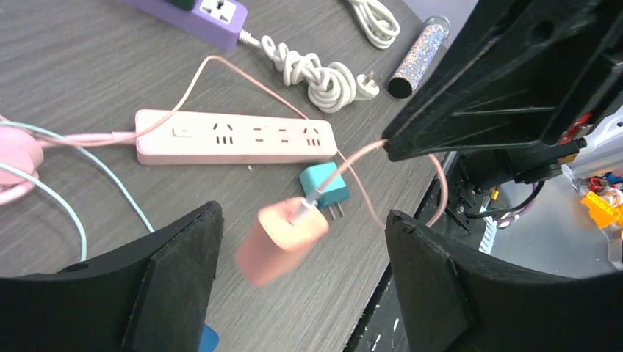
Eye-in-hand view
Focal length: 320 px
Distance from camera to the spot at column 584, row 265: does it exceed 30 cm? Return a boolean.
True
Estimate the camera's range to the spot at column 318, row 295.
The camera is 31.7 cm from the spot at column 318, row 295.
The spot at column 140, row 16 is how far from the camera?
Around 33.8 cm.
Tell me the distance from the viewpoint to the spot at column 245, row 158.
I'd estimate 31.5 cm.
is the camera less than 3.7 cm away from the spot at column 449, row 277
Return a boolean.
False
